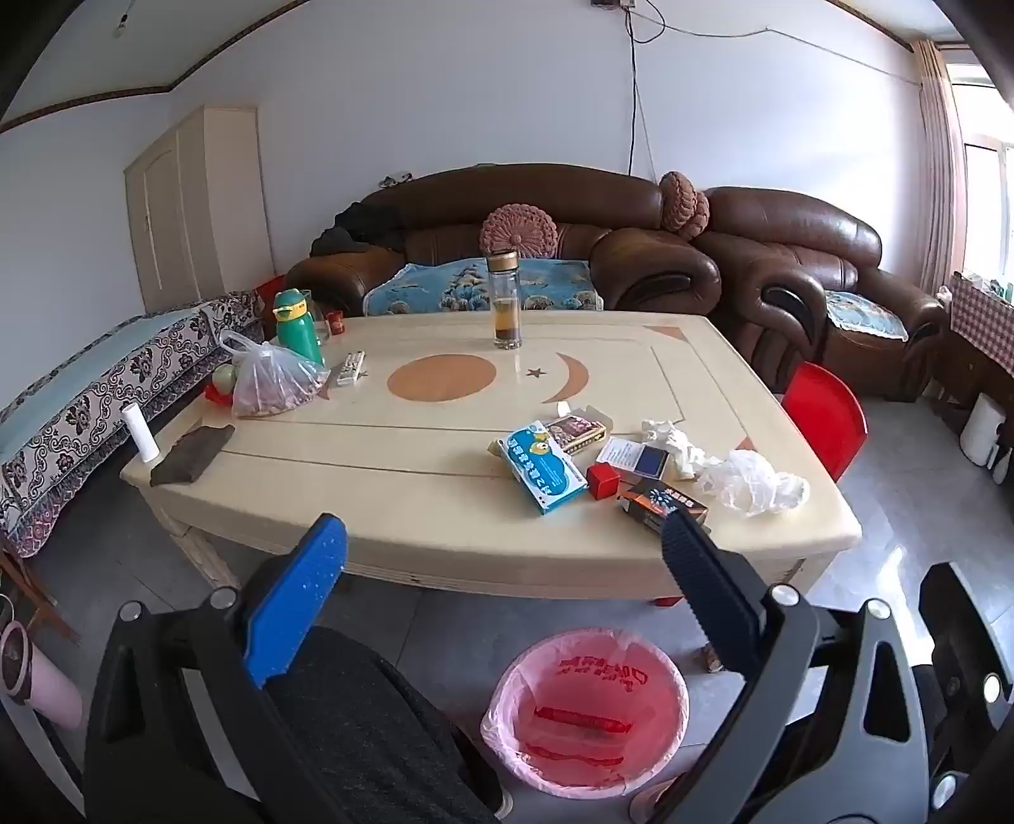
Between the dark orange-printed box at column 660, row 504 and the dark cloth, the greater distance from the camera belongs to the dark cloth.
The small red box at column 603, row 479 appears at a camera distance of 43.3 cm.
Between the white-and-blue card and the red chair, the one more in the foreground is the white-and-blue card.
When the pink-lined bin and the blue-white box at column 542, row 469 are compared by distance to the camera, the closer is the blue-white box.
